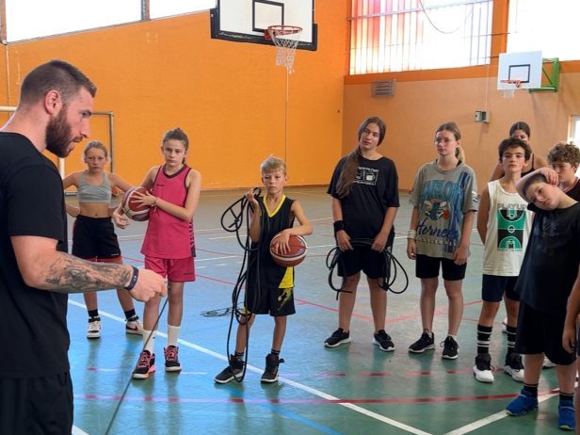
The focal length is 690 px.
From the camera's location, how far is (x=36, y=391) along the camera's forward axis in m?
2.14

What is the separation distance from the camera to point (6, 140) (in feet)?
6.82

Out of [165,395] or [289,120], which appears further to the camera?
[289,120]

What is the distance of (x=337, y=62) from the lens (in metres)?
22.8

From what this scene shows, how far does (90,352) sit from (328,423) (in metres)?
2.24

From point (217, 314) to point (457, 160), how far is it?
274 centimetres

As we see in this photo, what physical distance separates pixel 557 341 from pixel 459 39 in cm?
1736

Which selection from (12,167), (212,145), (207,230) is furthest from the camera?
(212,145)

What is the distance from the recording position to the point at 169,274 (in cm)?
493

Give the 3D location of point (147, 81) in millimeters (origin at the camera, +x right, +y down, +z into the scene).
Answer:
(-3779, -3607, 18528)

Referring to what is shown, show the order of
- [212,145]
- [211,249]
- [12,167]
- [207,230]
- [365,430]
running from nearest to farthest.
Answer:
1. [12,167]
2. [365,430]
3. [211,249]
4. [207,230]
5. [212,145]

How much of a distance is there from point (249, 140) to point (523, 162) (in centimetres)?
1636

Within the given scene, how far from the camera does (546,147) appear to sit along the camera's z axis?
17895 mm

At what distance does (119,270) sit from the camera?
7.17 ft

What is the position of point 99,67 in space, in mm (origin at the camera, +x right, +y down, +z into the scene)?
(-4802, -3783, 17665)

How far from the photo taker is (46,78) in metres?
2.15

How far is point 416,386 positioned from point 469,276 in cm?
431

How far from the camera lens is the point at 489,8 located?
18875 mm

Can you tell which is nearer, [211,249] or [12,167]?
[12,167]

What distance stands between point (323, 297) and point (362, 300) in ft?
1.42

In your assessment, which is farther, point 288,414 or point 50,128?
point 288,414

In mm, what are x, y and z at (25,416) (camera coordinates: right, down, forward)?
(-812, 614, 2131)

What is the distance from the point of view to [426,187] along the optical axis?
531 cm
